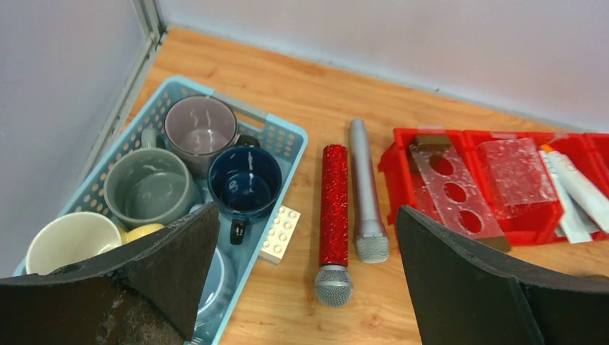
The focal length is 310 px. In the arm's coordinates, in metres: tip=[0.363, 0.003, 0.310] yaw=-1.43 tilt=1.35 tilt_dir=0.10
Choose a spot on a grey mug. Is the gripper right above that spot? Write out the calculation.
Grey mug: at (202, 133)
Spot straight below the gripper: (267, 284)
Gap right in the picture ≈ -0.110 m
Gap up in the picture ≈ 0.198 m
Picture right, in the arm's axes = (cos(yaw), sin(yaw)) = (cos(-1.43), sin(-1.43)) = (0.140, -0.990)
Picture up, in the arm's axes = (-sin(yaw), cos(yaw)) = (0.990, 0.140)
Move = gap right * picture right + gap up * picture up = -0.110 * (0.140, -0.990) + 0.198 * (0.990, 0.140) = (0.181, 0.137) m
New position = tip + move = (0.363, 0.003) + (0.181, 0.137) = (0.544, 0.140) m
Distance to move = sqrt(0.181^2 + 0.137^2) = 0.227 m
Lined up (within 0.02 m)? 0.227 >= 0.02, so no
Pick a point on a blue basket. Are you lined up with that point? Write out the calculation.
Blue basket: at (282, 136)
Spot straight below the gripper: (267, 284)
Gap right in the picture ≈ 0.004 m
Gap up in the picture ≈ 0.191 m
Picture right, in the arm's axes = (cos(yaw), sin(yaw)) = (cos(-1.43), sin(-1.43)) = (0.140, -0.990)
Picture up, in the arm's axes = (-sin(yaw), cos(yaw)) = (0.990, 0.140)
Move = gap right * picture right + gap up * picture up = 0.004 * (0.140, -0.990) + 0.191 * (0.990, 0.140) = (0.190, 0.023) m
New position = tip + move = (0.363, 0.003) + (0.190, 0.023) = (0.553, 0.026) m
Distance to move = sqrt(0.190^2 + 0.023^2) = 0.191 m
Lined up (within 0.02 m)? 0.191 >= 0.02, so no
